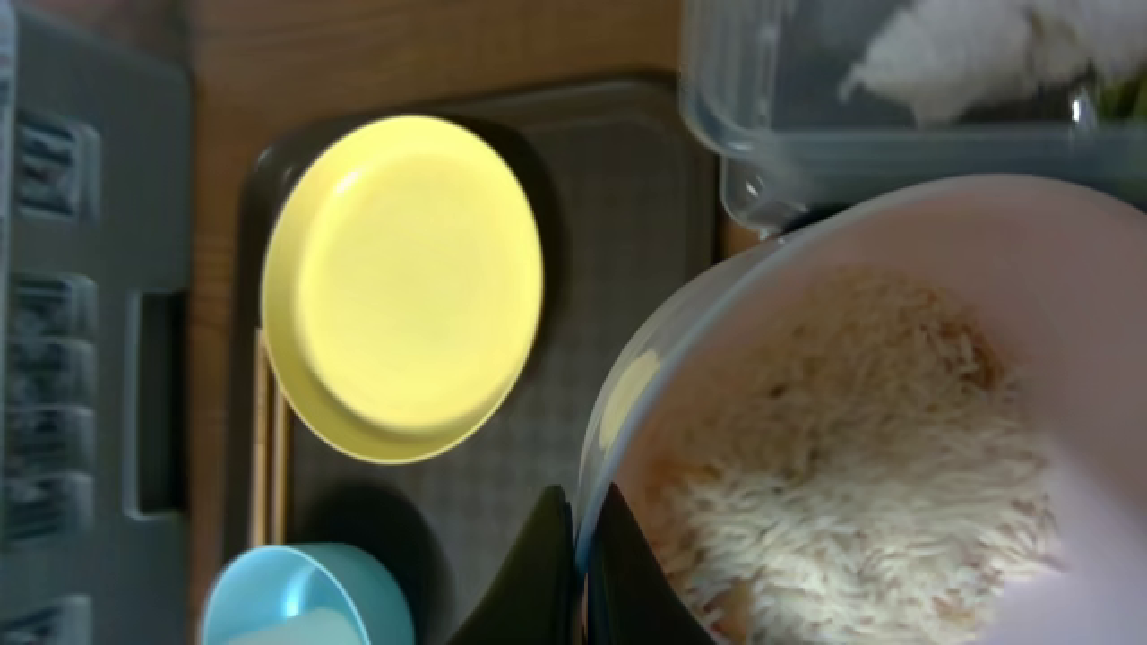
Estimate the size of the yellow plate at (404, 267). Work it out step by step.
Real size ≈ 18.5 cm
Edges: (402, 117), (402, 461)
Size in pixels = 461 - 117 = 344 px
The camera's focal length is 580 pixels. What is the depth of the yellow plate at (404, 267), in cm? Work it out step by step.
Depth = focal length * real size / size in pixels = 580 * 18.5 / 344 = 31.2 cm
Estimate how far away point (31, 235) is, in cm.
33.1
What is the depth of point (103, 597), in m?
0.35
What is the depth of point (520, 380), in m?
0.30
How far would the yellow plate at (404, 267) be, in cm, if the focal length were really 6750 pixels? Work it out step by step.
Depth = focal length * real size / size in pixels = 6750 * 18.5 / 344 = 363.0 cm
